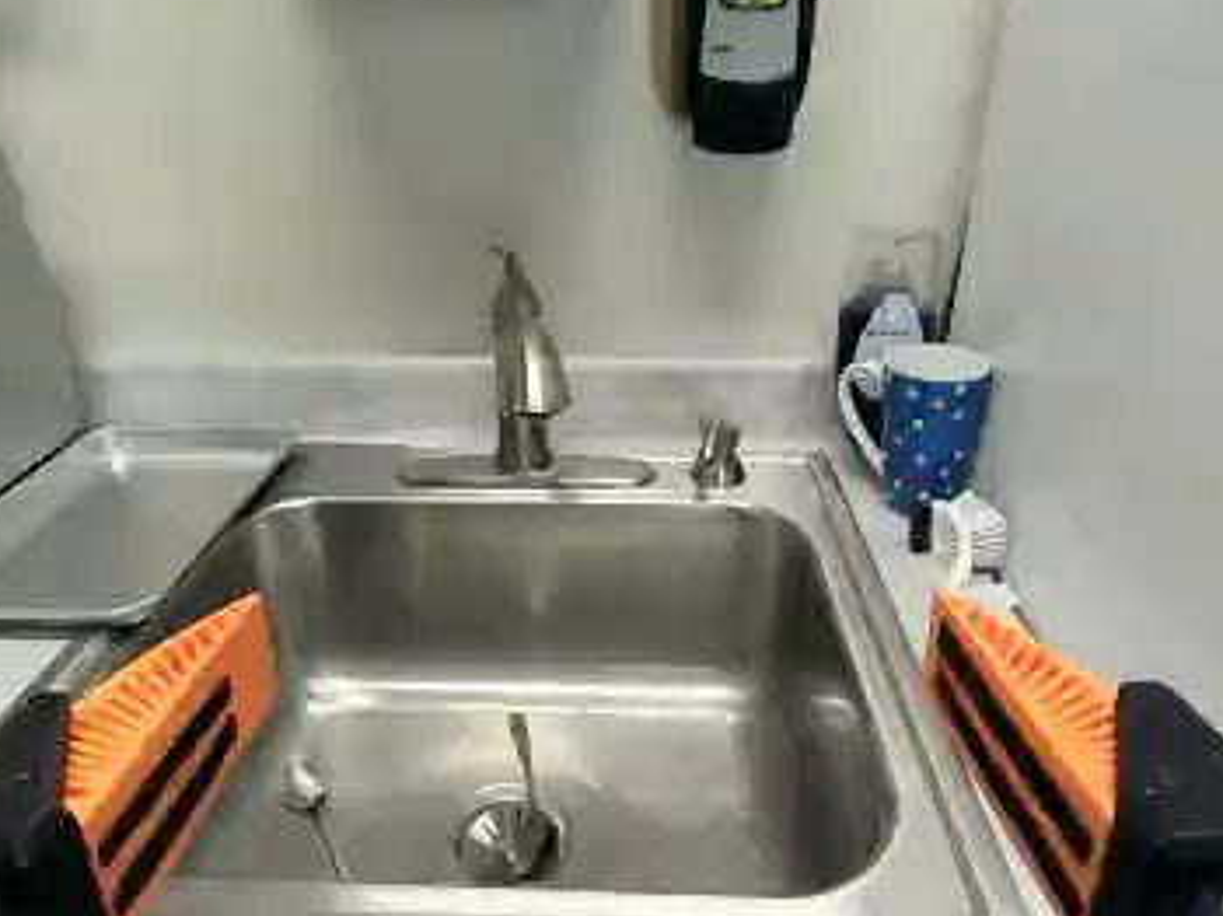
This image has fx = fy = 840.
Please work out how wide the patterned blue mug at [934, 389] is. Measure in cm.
12.1 cm
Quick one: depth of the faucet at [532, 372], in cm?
61.9 cm
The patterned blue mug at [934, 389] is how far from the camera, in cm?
69.9 cm
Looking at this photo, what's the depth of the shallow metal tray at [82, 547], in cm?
74.5 cm
